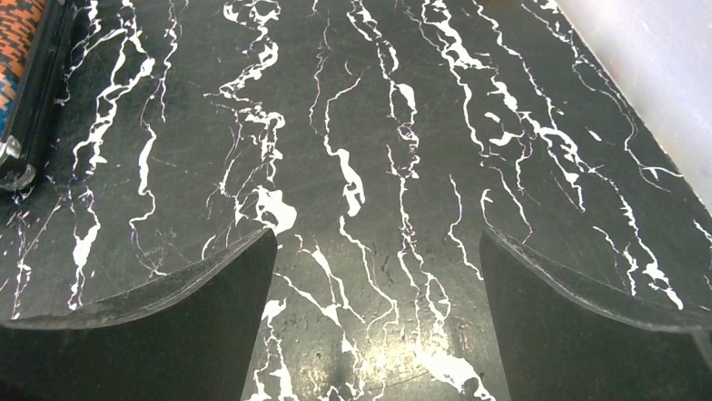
the case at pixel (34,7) horizontal offset from tool tip:
0.29 m left
